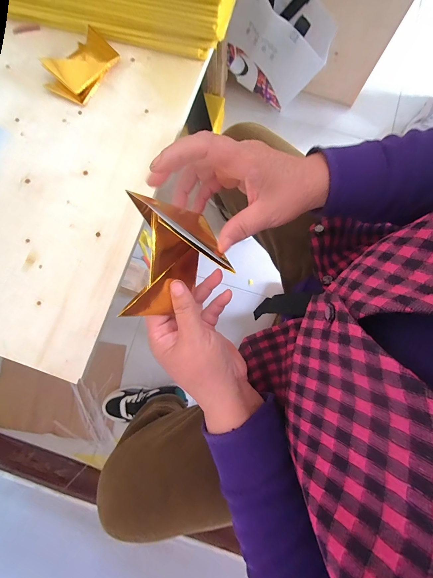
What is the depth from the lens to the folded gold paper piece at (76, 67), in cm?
42.7
